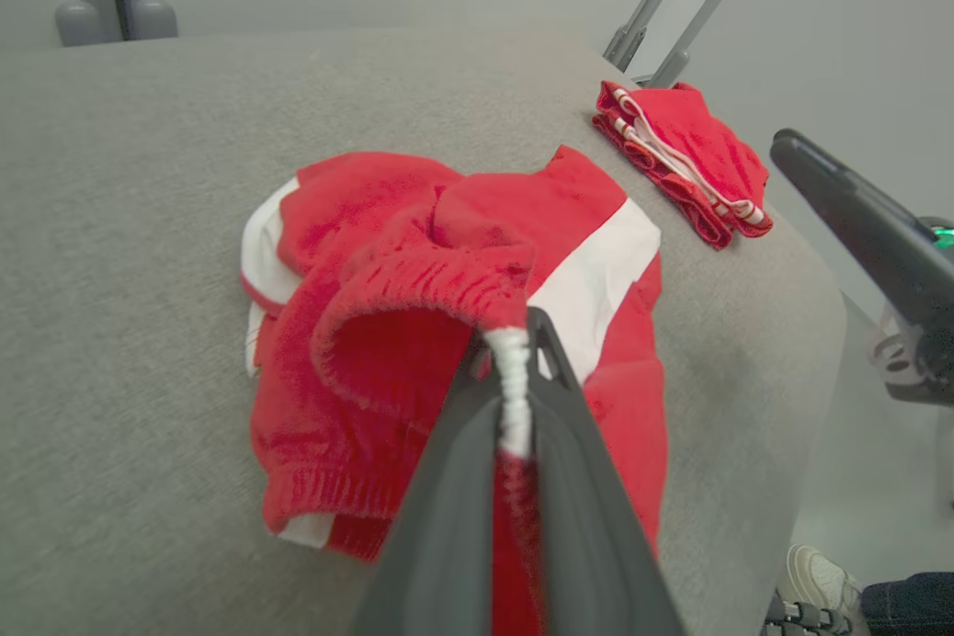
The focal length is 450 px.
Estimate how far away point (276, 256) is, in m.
0.183
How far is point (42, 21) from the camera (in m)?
0.404
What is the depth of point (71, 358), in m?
0.152
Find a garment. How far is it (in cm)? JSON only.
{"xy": [683, 147], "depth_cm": 41.1}
